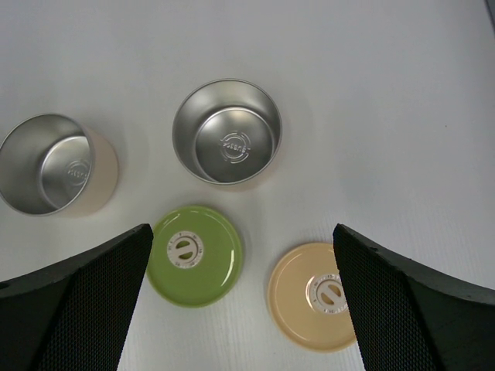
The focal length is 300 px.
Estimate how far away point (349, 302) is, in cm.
12.7
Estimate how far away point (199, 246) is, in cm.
35.0
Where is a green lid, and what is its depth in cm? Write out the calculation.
Location: (195, 263)
Edge pixels: (187, 306), (204, 207)
Size in pixels = sqrt((204 - 187)^2 + (306 - 207)^2) = 100 px
Real size: about 11.3 cm
Distance = focal length * real size / size in pixels = 300 * 11.3 / 100 = 33.9 cm
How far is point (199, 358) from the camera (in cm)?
33.7
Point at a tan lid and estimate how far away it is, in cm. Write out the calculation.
Location: (306, 299)
Edge pixels: (293, 249), (319, 350)
Size in pixels = sqrt((319 - 293)^2 + (350 - 249)^2) = 104 px
Real size: about 11.1 cm
Distance = focal length * real size / size in pixels = 300 * 11.1 / 104 = 32.0 cm
